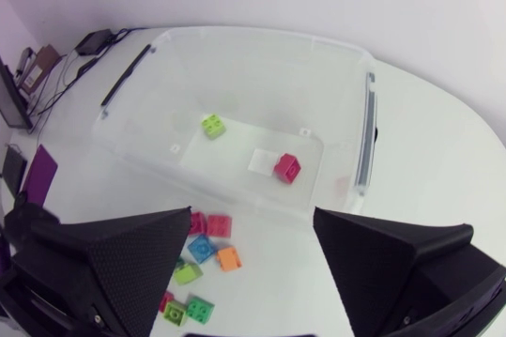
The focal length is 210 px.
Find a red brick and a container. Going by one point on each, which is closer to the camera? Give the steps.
Red brick: pixel (288, 168), depth ≈ 29.3 cm
Container: pixel (368, 103), depth ≈ 17.3 cm
Comparison: 17.3 < 29.3
Closer: container
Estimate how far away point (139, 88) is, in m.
0.240
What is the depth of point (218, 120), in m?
0.355
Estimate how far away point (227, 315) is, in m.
0.247
